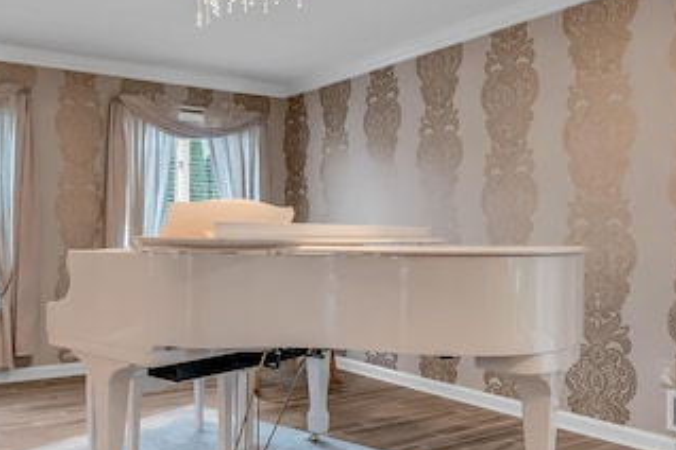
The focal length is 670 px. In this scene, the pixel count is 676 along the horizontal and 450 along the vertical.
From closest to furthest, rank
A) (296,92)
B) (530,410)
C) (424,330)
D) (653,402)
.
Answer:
(424,330)
(530,410)
(653,402)
(296,92)

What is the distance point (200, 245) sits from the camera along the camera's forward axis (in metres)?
2.08

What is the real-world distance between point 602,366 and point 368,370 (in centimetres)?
174

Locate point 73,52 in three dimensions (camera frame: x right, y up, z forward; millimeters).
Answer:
(-1890, 1244, 4532)

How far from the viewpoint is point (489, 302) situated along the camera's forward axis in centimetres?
205

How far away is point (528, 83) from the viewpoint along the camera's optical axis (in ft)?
13.5

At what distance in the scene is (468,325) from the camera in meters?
2.03

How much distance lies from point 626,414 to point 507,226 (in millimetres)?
1188

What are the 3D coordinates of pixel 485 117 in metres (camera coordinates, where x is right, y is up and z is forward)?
(0.86, 0.65, 4.34)

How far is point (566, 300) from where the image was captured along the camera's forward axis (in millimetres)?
2323

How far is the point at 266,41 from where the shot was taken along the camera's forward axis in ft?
14.8

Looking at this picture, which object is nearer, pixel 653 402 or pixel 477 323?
pixel 477 323

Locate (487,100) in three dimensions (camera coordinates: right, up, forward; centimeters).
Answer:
(87, 75, 432)

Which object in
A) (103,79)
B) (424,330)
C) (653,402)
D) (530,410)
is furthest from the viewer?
(103,79)

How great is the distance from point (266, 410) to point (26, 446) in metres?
1.40

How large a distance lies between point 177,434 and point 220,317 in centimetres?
163

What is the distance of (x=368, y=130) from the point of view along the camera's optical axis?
16.8ft

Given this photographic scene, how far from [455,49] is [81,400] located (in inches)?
129

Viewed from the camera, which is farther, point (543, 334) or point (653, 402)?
point (653, 402)

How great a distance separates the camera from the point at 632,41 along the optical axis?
366cm

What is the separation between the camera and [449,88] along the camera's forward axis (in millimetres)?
4537

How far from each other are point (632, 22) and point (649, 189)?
84cm

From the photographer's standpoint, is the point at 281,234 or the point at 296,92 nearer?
the point at 281,234
